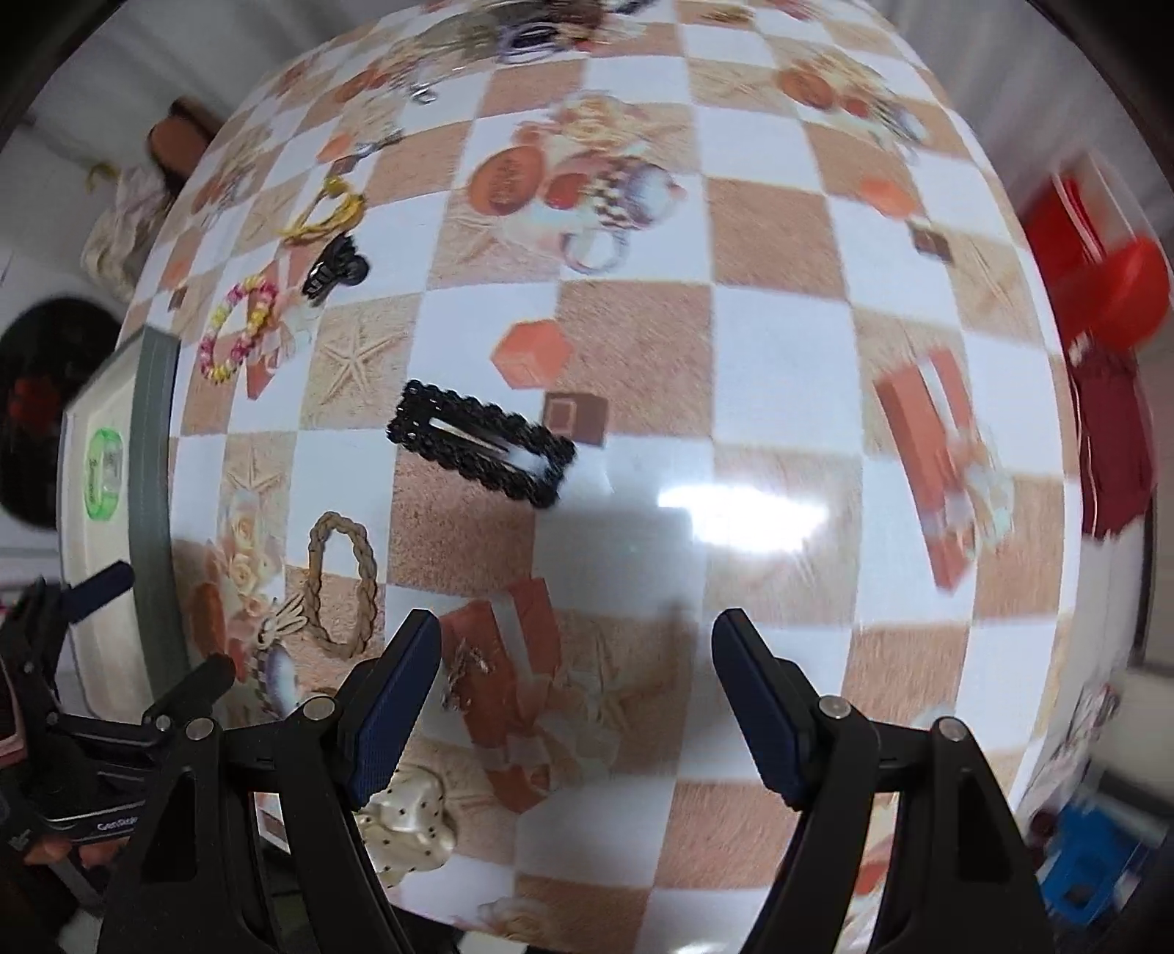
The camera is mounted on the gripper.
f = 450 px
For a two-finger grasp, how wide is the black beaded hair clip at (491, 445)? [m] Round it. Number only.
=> 0.03
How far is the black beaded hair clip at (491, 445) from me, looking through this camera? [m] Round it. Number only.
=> 0.17
